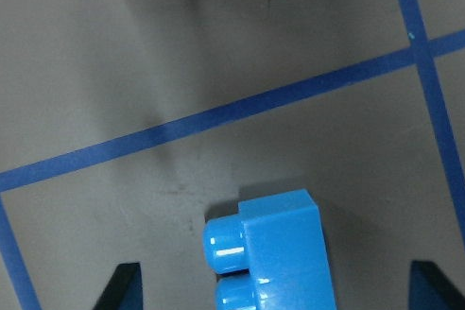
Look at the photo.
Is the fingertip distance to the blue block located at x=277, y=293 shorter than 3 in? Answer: yes
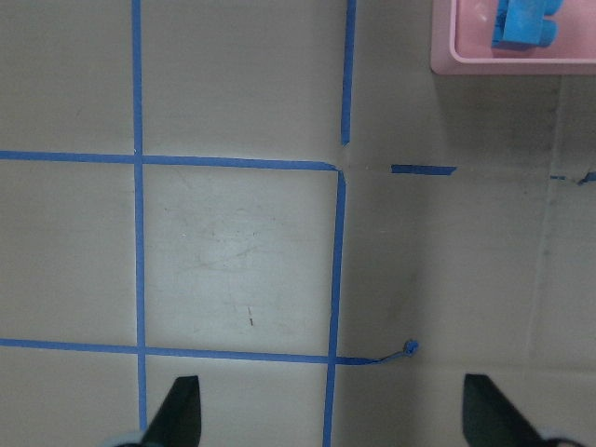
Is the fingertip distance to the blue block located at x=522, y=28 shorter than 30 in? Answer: yes
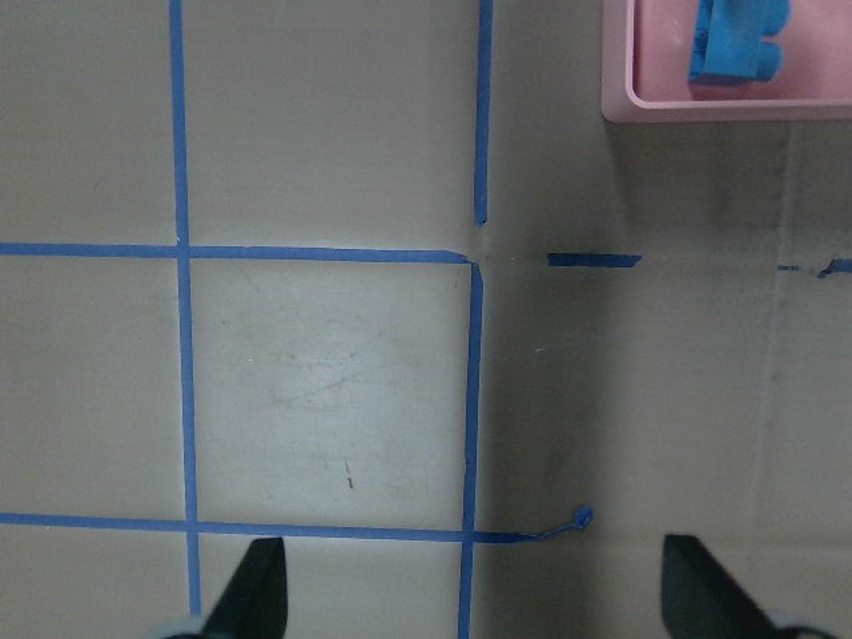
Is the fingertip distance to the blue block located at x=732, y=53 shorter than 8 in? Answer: no
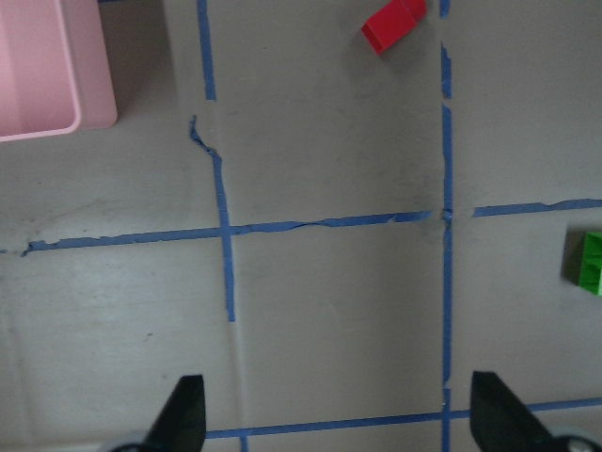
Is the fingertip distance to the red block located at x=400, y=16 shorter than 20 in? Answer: yes
